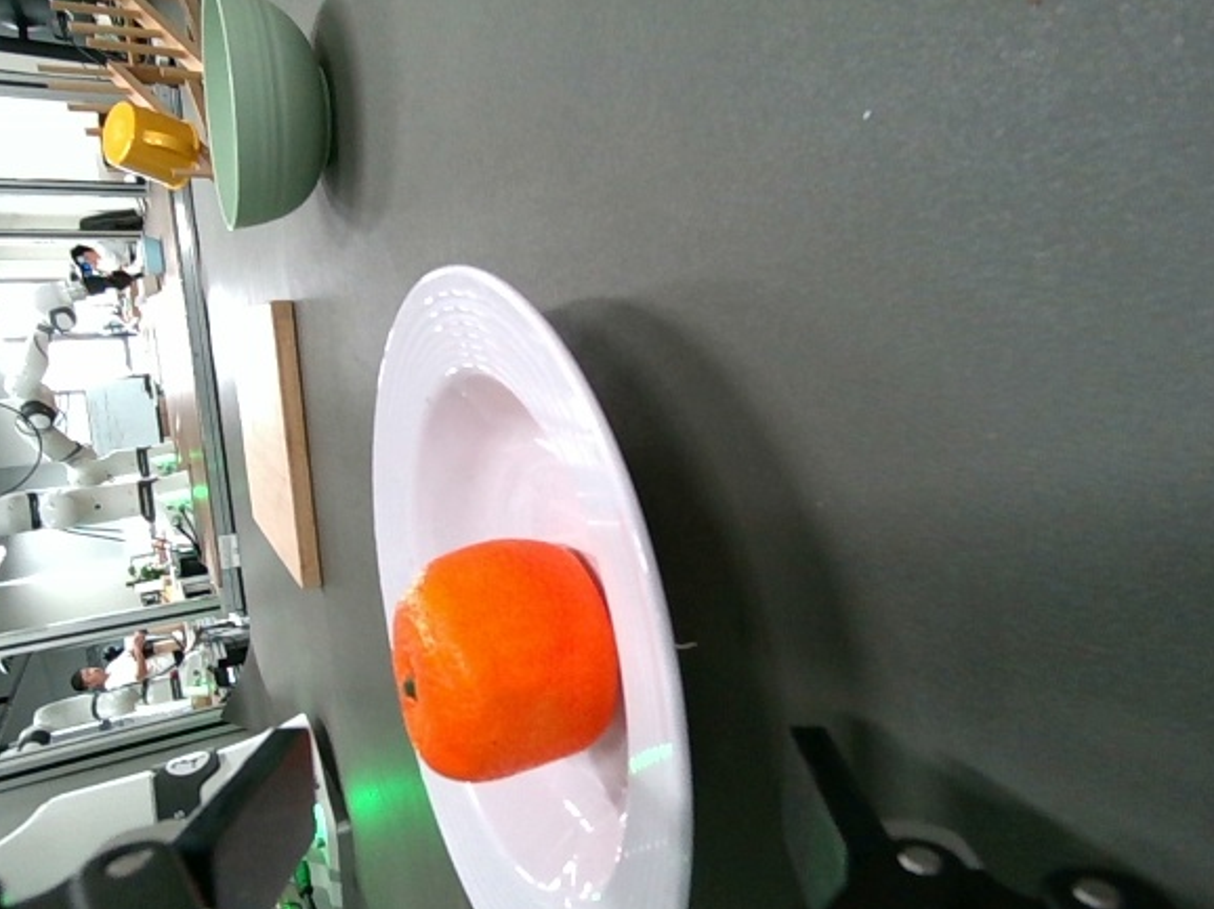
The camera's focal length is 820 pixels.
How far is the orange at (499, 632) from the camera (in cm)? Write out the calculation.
True size ~ 6.1 cm
Edges: (481, 542), (527, 769)
Size in pixels = sqrt((527 - 481)**2 + (769 - 542)**2) = 232 px
Distance from the camera = focal length * true size / size in pixels = 820 * 6.1 / 232 = 21.6 cm
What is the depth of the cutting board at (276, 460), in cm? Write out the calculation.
True size ~ 23.3 cm
Edges: (261, 304), (288, 570)
Size in pixels = sqrt((288 - 261)**2 + (570 - 304)**2) = 267 px
Distance from the camera = focal length * true size / size in pixels = 820 * 23.3 / 267 = 71.6 cm
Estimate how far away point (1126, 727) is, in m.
0.117
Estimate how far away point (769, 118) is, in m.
0.164
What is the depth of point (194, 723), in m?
1.311
